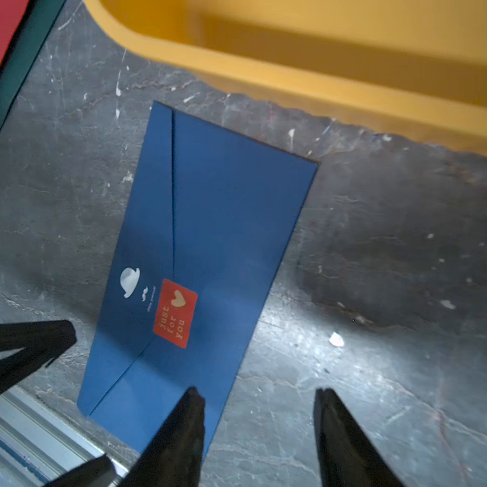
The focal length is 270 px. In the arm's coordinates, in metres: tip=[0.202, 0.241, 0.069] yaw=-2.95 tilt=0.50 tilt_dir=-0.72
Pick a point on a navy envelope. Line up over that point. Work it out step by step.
Navy envelope: at (218, 191)
Spot straight below the gripper: (299, 332)
Offset right in the picture ≈ -0.048 m
Offset up in the picture ≈ 0.073 m
Picture right, in the arm's axes = (cos(yaw), sin(yaw)) = (cos(-2.95), sin(-2.95)) = (-0.982, -0.190)
Picture up, in the arm's axes = (-sin(yaw), cos(yaw)) = (0.190, -0.982)
Move = offset right · picture right + offset up · picture up = -0.048 · (-0.982, -0.190) + 0.073 · (0.190, -0.982) = (0.061, -0.063) m
New position = tip + move = (0.202, 0.241) + (0.061, -0.063) = (0.263, 0.178) m
Distance to move = √(0.061² + (-0.063)²) = 0.088 m
Lined up before the move (within 0.02 m)? 0.088 ≥ 0.02, so no
